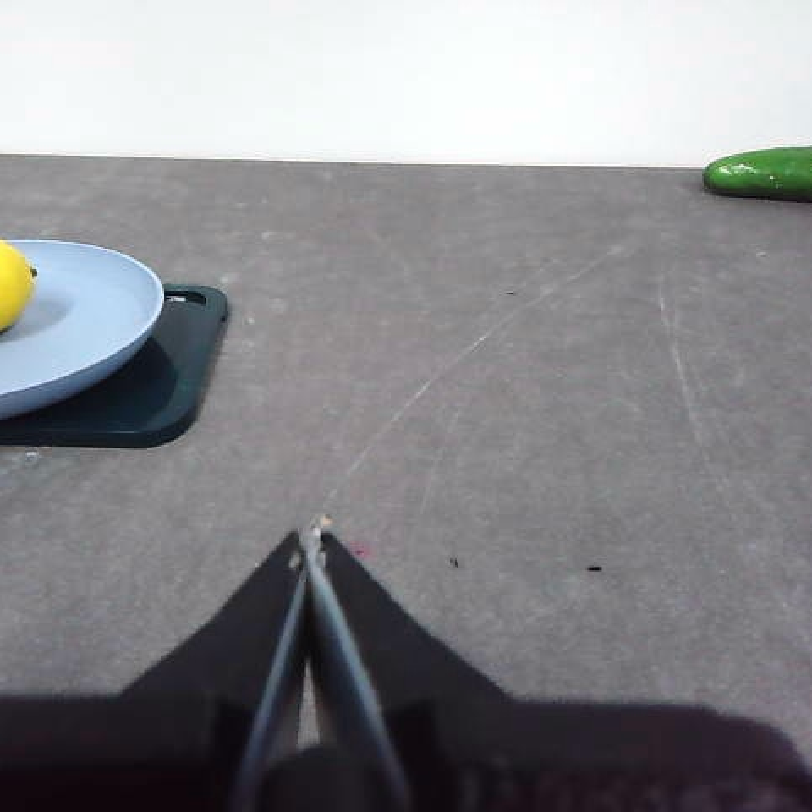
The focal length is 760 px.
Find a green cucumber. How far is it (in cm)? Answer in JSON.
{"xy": [772, 171], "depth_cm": 62.5}
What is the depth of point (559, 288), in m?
0.50
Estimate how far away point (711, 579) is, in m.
0.29
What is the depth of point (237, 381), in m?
0.40
